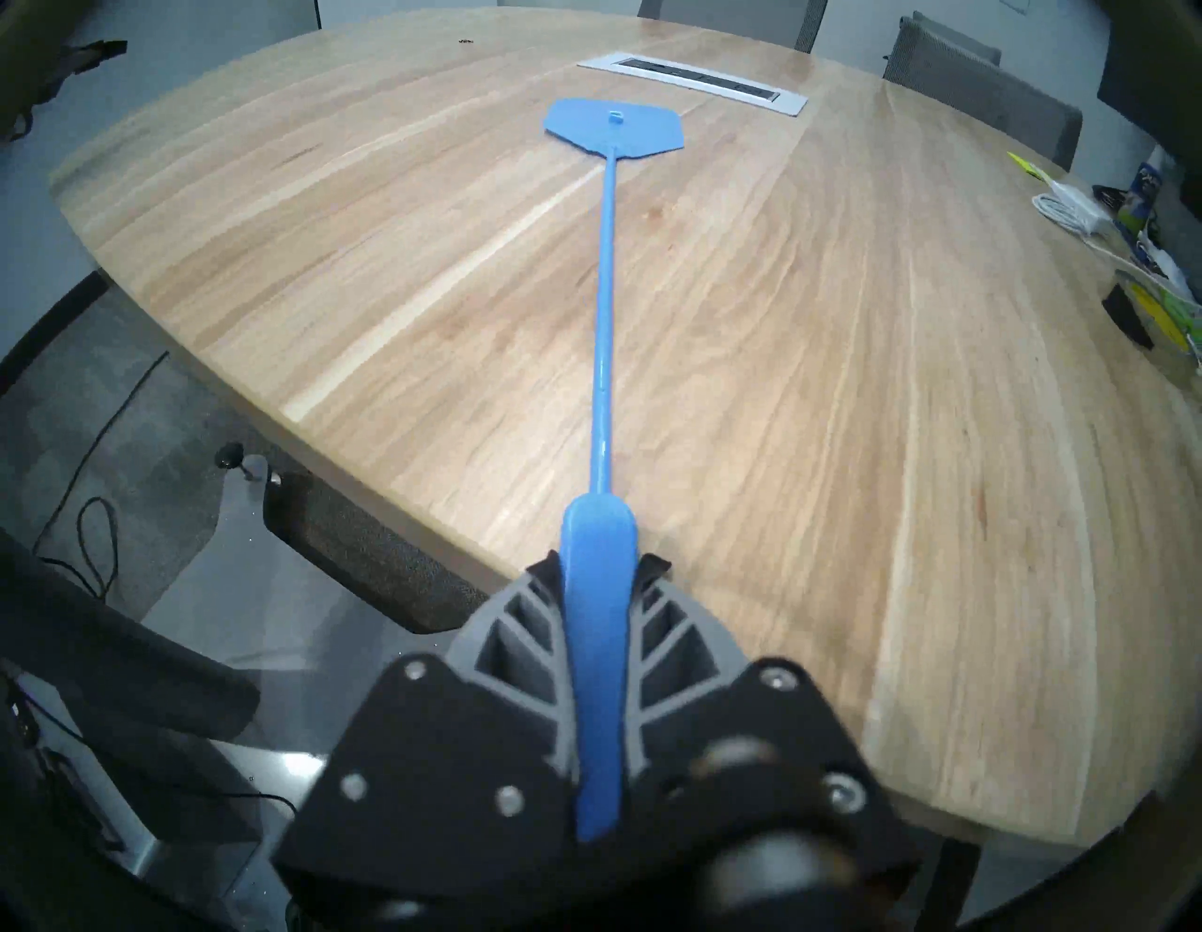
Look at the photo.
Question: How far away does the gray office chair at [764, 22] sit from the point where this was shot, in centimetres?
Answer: 83.7 cm

